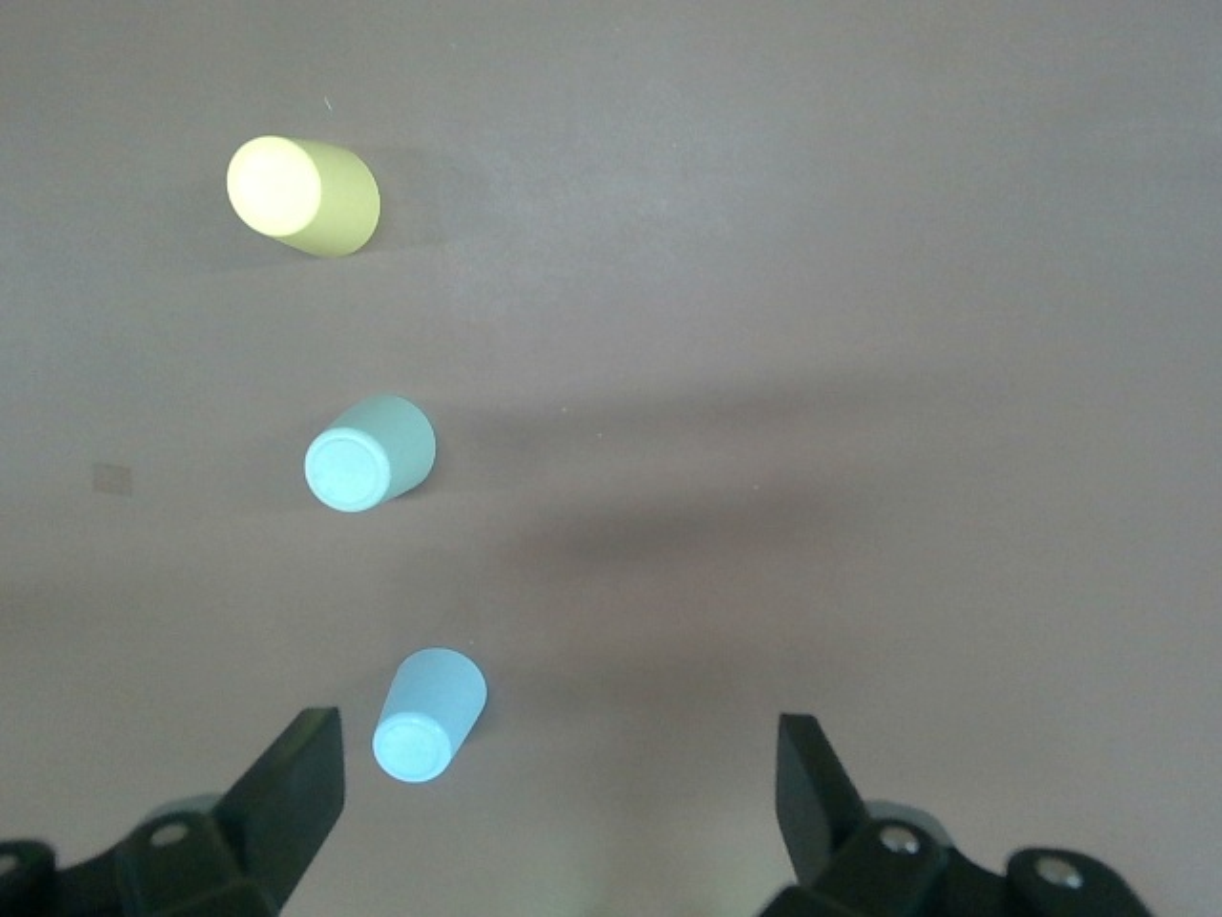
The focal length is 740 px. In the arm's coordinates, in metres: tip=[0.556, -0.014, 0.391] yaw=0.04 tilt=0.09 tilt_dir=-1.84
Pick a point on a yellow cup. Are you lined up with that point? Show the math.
Yellow cup: at (302, 191)
Spot straight below the gripper: (610, 434)
Error right in the picture ~ -0.178 m
Error up in the picture ~ 0.162 m
Picture right, in the arm's axes = (cos(yaw), sin(yaw)) = (cos(0.04), sin(0.04)) = (0.999, 0.040)
Picture up, in the arm's axes = (-sin(yaw), cos(yaw)) = (-0.040, 0.999)
Move = error right * picture right + error up * picture up = -0.178 * (0.999, 0.040) + 0.162 * (-0.040, 0.999) = (-0.184, 0.155) m
New position = tip + move = (0.556, -0.014) + (-0.184, 0.155) = (0.372, 0.141) m
Distance to move = sqrt((-0.184)**2 + 0.155**2) = 0.241 m
Lined up (within 0.02 m)? 0.241 >= 0.02, so no
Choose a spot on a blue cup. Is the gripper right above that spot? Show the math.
Blue cup: at (440, 688)
Spot straight below the gripper: (610, 434)
Error right in the picture ~ -0.131 m
Error up in the picture ~ -0.186 m
Picture right, in the arm's axes = (cos(yaw), sin(yaw)) = (cos(0.04), sin(0.04)) = (0.999, 0.040)
Picture up, in the arm's axes = (-sin(yaw), cos(yaw)) = (-0.040, 0.999)
Move = error right * picture right + error up * picture up = -0.131 * (0.999, 0.040) + (-0.186) * (-0.040, 0.999) = (-0.123, -0.191) m
New position = tip + move = (0.556, -0.014) + (-0.123, -0.191) = (0.433, -0.205) m
Distance to move = sqrt((-0.123)**2 + (-0.191)**2) = 0.227 m
Lined up (within 0.02 m)? 0.227 >= 0.02, so no
